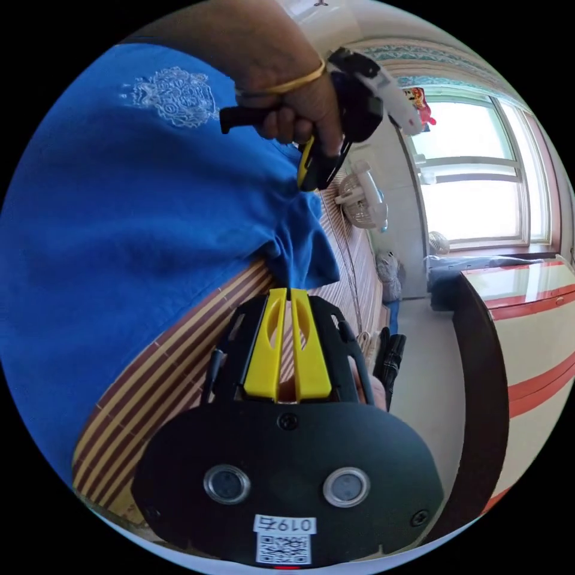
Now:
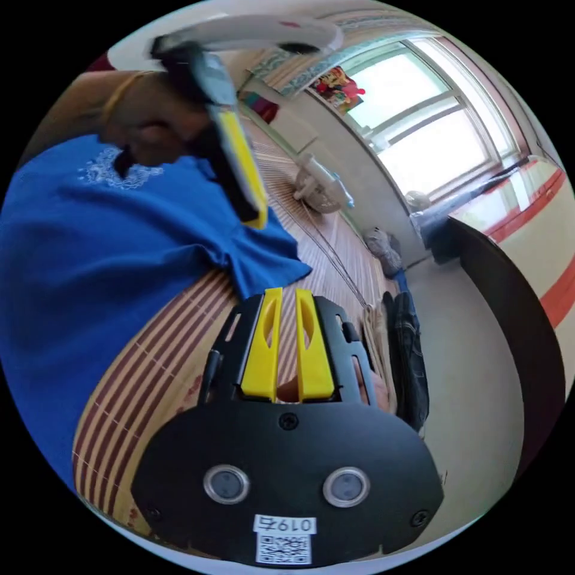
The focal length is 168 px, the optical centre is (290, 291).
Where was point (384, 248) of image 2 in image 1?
[391, 275]
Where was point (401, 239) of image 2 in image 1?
[408, 272]
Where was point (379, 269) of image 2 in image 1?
[380, 293]
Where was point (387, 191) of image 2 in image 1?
[415, 223]
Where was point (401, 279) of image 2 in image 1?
[394, 308]
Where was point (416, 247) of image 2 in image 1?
[419, 286]
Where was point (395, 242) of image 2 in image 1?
[402, 272]
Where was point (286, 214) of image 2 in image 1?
[327, 219]
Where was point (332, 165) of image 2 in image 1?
[375, 177]
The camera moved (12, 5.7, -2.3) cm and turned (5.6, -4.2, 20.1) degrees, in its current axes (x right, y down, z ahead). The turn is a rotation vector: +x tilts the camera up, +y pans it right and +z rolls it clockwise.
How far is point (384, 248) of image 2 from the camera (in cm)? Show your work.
Match in image 1: (391, 275)
Lens distortion: too large to triangulate
Depth by eye ≈ 185.8 cm
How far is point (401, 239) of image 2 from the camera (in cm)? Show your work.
Match in image 1: (408, 272)
Lens distortion: too large to triangulate
Depth by eye ≈ 208.2 cm
